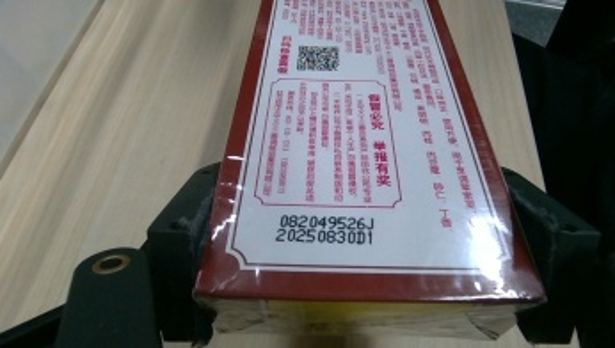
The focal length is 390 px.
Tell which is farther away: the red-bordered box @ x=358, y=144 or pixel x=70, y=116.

pixel x=70, y=116

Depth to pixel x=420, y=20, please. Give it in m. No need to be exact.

0.11 m

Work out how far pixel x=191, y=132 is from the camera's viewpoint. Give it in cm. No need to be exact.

18 cm

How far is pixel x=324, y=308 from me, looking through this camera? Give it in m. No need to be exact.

0.07 m

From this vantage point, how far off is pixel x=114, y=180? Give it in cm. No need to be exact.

16 cm

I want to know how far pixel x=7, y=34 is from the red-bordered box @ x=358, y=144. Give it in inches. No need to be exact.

6 in

